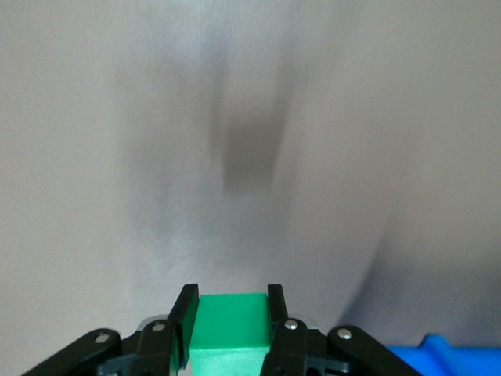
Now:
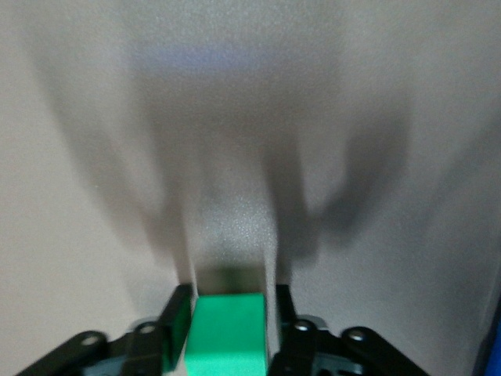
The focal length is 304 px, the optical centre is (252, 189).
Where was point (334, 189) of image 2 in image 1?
out of view
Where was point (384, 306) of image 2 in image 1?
out of view
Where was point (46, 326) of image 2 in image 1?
out of view
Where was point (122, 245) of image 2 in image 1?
out of view
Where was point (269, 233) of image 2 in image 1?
out of view
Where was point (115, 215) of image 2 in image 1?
out of view
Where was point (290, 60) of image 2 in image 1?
hidden
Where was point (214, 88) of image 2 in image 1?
hidden
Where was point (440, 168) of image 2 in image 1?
out of view
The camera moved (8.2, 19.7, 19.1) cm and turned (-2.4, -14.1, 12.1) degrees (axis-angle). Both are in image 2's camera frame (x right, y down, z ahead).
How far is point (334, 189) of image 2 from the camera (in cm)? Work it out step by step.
In image 1: out of view, so can't triangulate
Estimated depth ~ 13.3 cm
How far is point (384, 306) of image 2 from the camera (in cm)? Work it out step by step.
In image 1: out of view, so can't triangulate
Estimated depth ~ 16.2 cm
